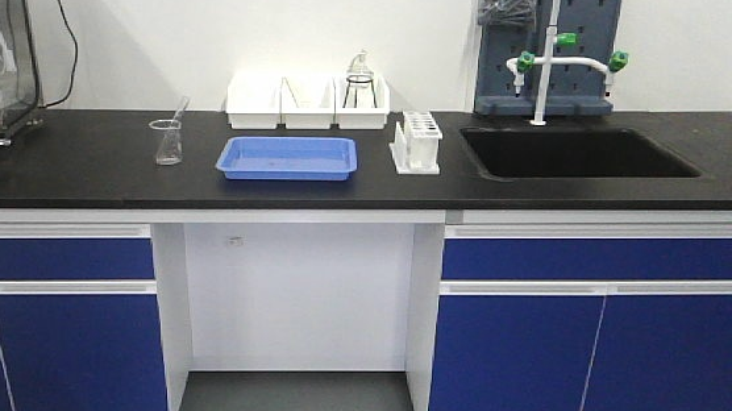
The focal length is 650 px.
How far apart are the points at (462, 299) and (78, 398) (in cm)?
101.0
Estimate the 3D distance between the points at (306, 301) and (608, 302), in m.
0.82
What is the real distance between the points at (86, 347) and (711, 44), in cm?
194.7
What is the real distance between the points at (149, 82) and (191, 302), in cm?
71.1
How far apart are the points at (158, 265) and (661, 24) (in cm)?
161.5
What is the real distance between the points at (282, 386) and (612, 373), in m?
0.96
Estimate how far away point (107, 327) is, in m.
1.58
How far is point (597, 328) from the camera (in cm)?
158.4
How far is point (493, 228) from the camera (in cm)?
145.3
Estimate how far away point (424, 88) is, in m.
2.04
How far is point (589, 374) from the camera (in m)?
1.62
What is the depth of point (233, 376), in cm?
205.4
